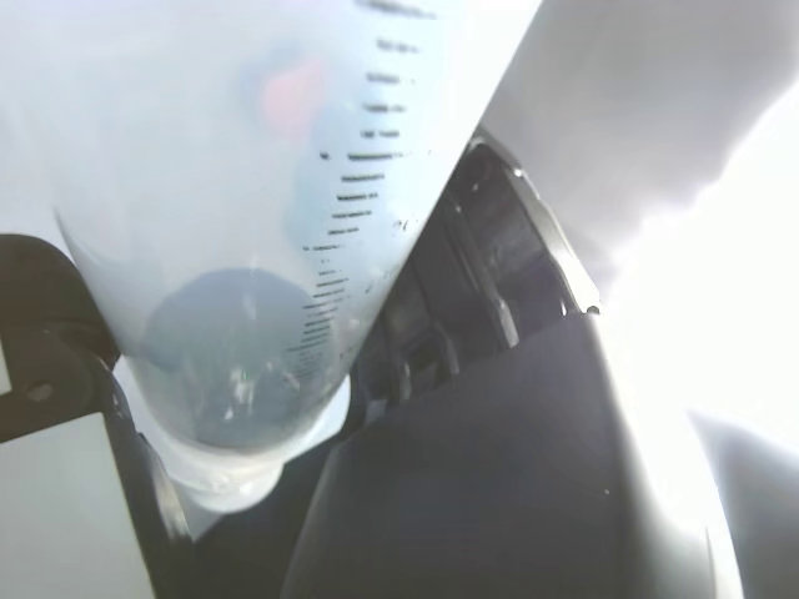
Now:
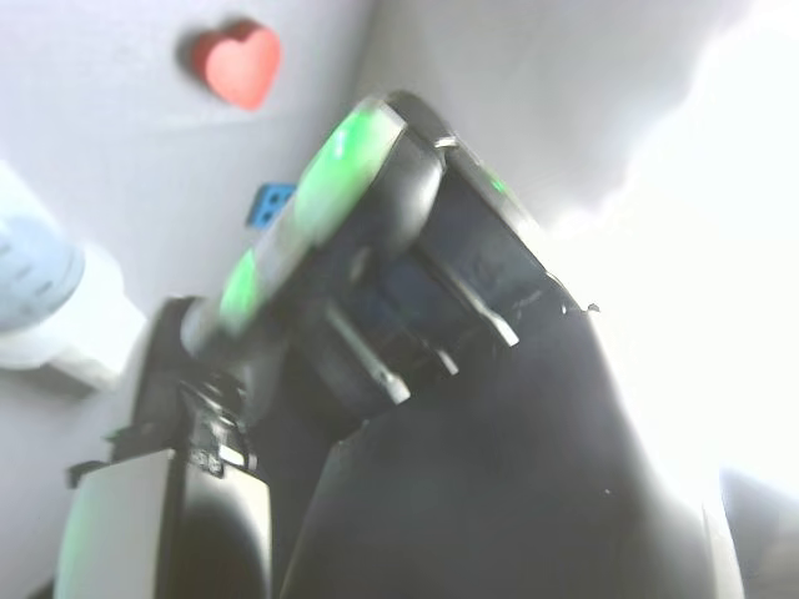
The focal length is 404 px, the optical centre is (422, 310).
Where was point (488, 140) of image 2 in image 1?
[552, 132]
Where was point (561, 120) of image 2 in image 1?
[636, 105]
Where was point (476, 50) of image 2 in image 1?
[537, 34]
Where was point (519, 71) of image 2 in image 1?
[588, 54]
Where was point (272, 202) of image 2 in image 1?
hidden
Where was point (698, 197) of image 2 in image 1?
out of view
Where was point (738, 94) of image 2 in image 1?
out of view
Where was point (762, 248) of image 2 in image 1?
out of view
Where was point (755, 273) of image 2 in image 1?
out of view
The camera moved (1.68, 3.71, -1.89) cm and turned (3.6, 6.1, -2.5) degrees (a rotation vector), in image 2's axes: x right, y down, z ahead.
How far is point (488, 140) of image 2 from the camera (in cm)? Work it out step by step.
Same point in image 1: (552, 132)
Lens distortion: small
With the camera's turn undone = (552, 132) rotated by (-3.6, -6.1, 2.5) degrees = (510, 171)
Shift in y = 171 − 140 = 31 px
Pixels from centre = 171 − 310 = -139 px
Depth = (focal length × move down − pixels from centre × move ahead) / shift = (404 × 3.71 − (-139) × (-1.89)) / 31 = (1498.84 − 262.71) / 31 = 1236.13 / 31 = 39.9 cm
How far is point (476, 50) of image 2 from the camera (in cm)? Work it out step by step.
Same point in image 1: (537, 34)
Lens distortion: small
With the camera's turn undone = (537, 34) rotated by (-3.6, -6.1, 2.5) degrees = (499, 80)
Shift in y = 80 − 50 = 30 px
Pixels from centre = 80 − 310 = -230 px
Depth = (focal length × move down − pixels from centre × move ahead) / shift = (404 × 3.71 − (-230) × (-1.89)) / 30 = (1498.84 − 434.7) / 30 = 1064.14 / 30 = 35.5 cm
